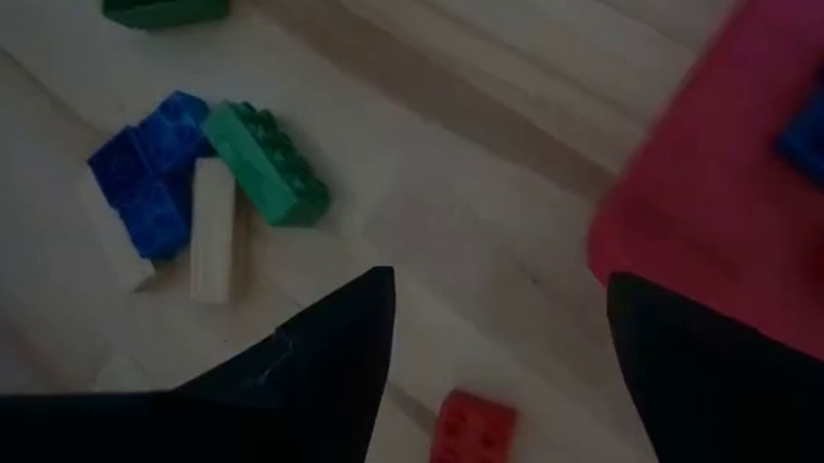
Scanning this photo from bottom to top, which do you reach first, the small red brick near column 473, row 433 or the tan wooden block near column 211, row 229?
The small red brick
When swapping the green brick near column 263, row 162 and the small red brick near column 473, row 433, which object travels toward the right of the frame: the small red brick near column 473, row 433 or the green brick near column 263, row 162?
The green brick
A lid slides in horizontally and hides the green brick near column 263, row 162 only after hiding the small red brick near column 473, row 433. From which side of the image does it enter: right or left?
Right
To slide the tan wooden block near column 211, row 229 toward the centre of the photo, which side of it should you push on, left or right?
Left
